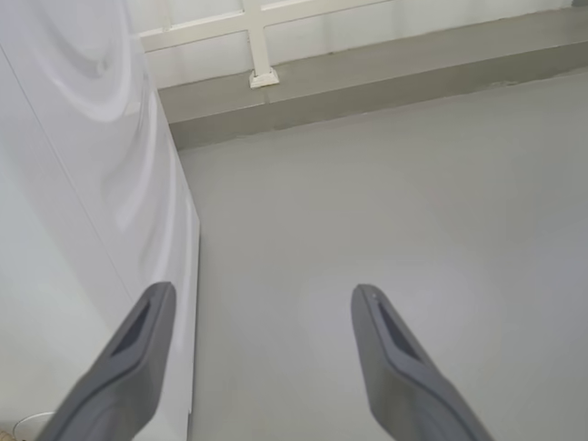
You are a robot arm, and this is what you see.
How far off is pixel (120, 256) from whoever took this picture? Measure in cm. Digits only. 40.2
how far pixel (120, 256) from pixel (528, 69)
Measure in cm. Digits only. 106.6
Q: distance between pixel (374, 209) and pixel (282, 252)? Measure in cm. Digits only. 19.1
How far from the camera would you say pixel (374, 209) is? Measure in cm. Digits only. 83.7
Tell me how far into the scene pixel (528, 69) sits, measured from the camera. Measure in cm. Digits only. 111.6
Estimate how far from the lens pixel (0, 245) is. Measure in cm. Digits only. 29.4
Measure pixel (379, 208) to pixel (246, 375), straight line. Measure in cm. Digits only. 39.9
